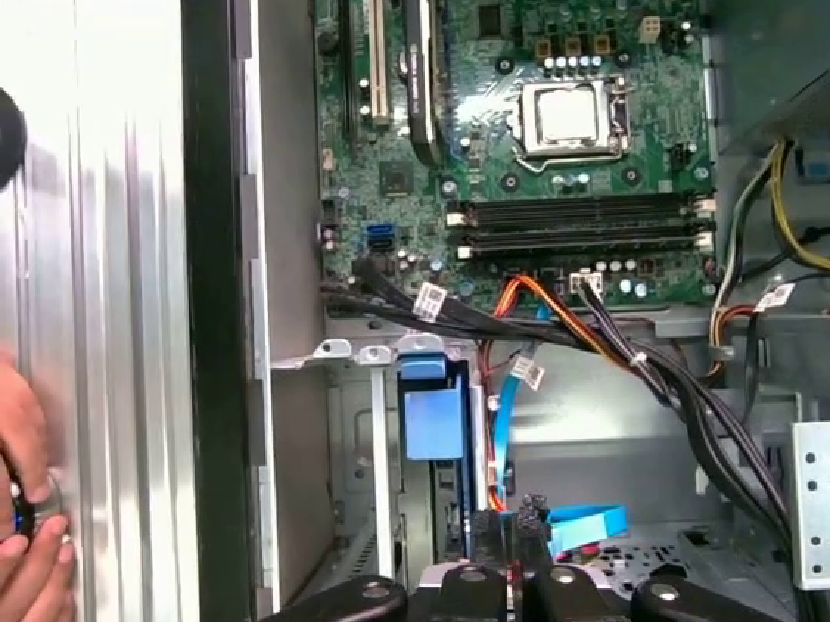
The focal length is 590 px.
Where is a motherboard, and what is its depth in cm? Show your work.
Location: (512, 115)
Opposite edges: (318, 128), (705, 122)
Span in the image = sqrt((705 - 318)**2 + (128 - 122)**2) = 387 px
Real span ~ 24.4 cm
Depth = focal length * real span / span in the image = 590 * 24.4 / 387 = 37.2 cm
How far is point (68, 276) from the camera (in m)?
0.394
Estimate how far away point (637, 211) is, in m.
0.354
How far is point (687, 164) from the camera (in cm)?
36.2
